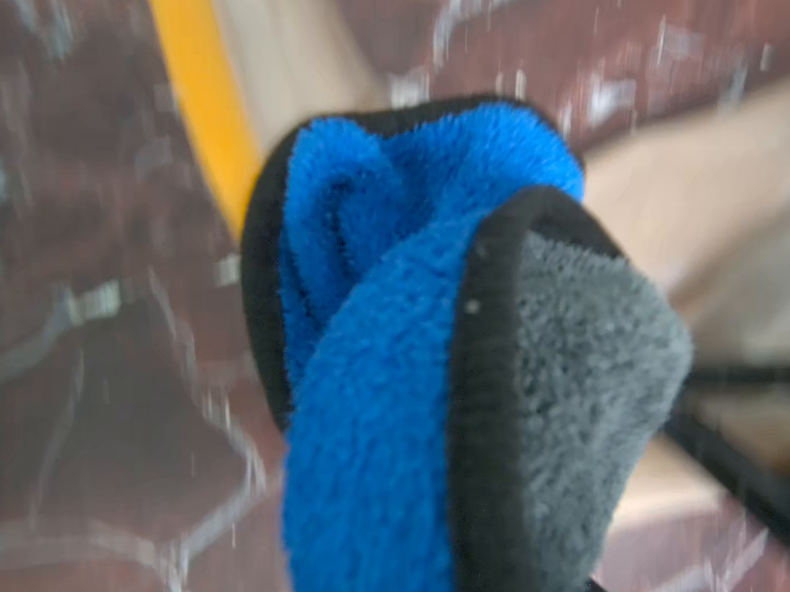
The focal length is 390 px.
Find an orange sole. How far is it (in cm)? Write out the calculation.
Position in the image: (202, 101)
Edges: (181, 114), (241, 96)
Apparent span = sqrt((241 - 181)**2 + (114 - 96)**2) = 63 px
Actual span ~ 2.5 cm
Distance = focal length * actual span / apparent span = 390 * 2.5 / 63 = 15.5 cm
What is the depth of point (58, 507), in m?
0.157
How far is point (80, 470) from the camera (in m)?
0.157
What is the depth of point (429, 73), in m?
0.169
